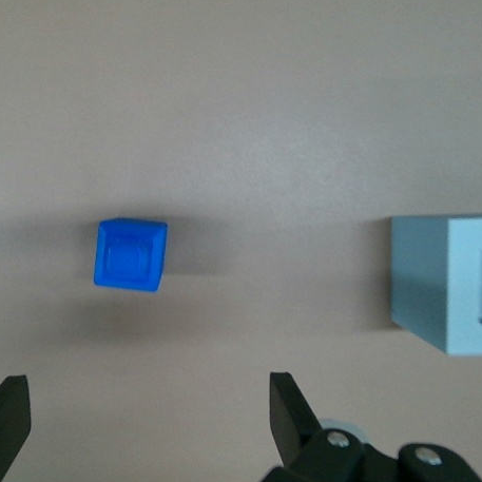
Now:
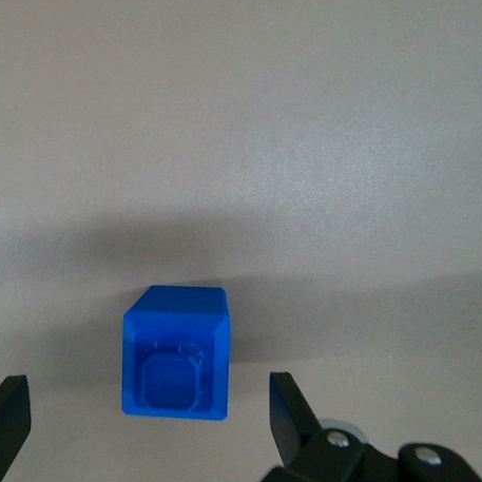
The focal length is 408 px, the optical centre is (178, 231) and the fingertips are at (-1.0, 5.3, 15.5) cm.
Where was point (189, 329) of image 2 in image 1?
[138, 233]
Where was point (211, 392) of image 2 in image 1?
[148, 272]
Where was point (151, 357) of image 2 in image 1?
[114, 245]
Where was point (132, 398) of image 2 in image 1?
[101, 273]
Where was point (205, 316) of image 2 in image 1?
[149, 228]
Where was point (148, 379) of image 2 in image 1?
[111, 259]
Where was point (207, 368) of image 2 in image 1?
[147, 257]
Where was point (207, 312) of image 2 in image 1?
[151, 226]
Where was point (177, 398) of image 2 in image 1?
[128, 272]
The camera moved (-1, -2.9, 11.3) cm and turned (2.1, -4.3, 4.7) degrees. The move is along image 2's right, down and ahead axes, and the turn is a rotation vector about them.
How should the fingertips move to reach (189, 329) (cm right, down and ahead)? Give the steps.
Match in image 1: (138, 233)
Lens distortion: small
Without the rotation = (138, 233) rotated by (-2.1, 4.3, -4.7) degrees = (170, 250)
Parallax in y = 250 - 329 = -79 px
Pixels from centre = 250 - 231 = 19 px
Depth = (focal length · move down - pixels from centre · move ahead) / parallax = (408 · (-2.9) - 19 · 11.3) / (-79) = (-1183.2 - 214.7) / (-79) = -1397.9 / (-79) = 17.7 cm
Right of the camera = (x - centre x) · depth / focal length = (189 - 178) · 17.7 / 408 = 0.5 cm
Down from the camera = (y - centre y) · depth / focal length = (329 - 231) · 17.7 / 408 = 4.3 cm
Offset = (right, down, depth) - fingertips = (0.5, 4.3, 17.7) - (-1.0, 5.3, 15.5) = (1.5, -1.0, 2.2) cm
Would closing now pinch that exact spot? no
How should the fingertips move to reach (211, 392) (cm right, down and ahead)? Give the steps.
Match in image 1: (148, 272)
Lens distortion: small
Without the rotation = (148, 272) rotated by (-2.1, 4.3, -4.7) degrees = (183, 288)
Parallax in y = 288 - 392 = -104 px
Pixels from centre = 288 - 231 = 57 px
Depth = (focal length · move down - pixels from centre · move ahead) / parallax = (408 · (-2.9) - 57 · 11.3) / (-104) = (-1183.2 - 644.1) / (-104) = -1827.3 / (-104) = 17.6 cm
Right of the camera = (x - centre x) · depth / focal length = (211 - 178) · 17.6 / 408 = 1.4 cm
Down from the camera = (y - centre y) · depth / focal length = (392 - 231) · 17.6 / 408 = 6.9 cm
Offset = (right, down, depth) - fingertips = (1.4, 6.9, 17.6) - (-1.0, 5.3, 15.5) = (2.4, 1.6, 2.1) cm
Would closing now pinch that exact spot? no
